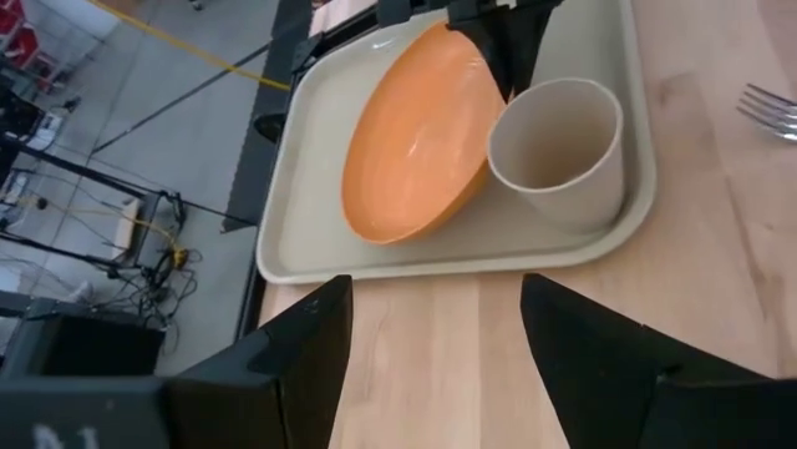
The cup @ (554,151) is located 23.5 cm from the end effector's fingertips.
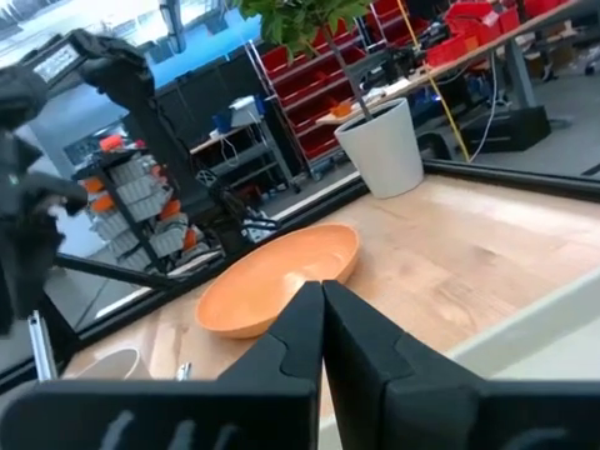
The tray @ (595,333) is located 26.1 cm from the end effector's fingertips.
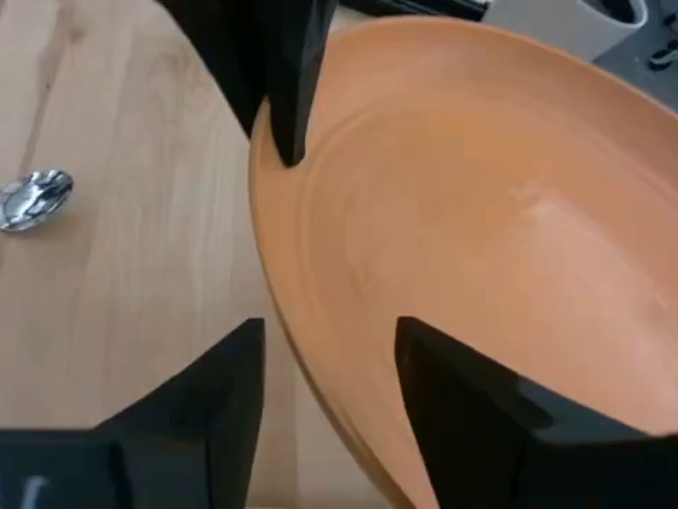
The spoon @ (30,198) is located 23.8 cm from the end effector's fingertips.
